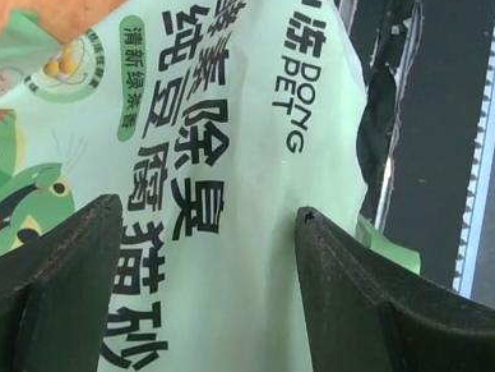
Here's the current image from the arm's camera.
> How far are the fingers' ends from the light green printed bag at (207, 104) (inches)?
1.6 inches in a straight line.
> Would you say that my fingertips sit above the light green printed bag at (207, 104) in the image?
No.
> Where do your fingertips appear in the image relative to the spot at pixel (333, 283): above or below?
The fingertips appear above the spot at pixel (333, 283) in the image.
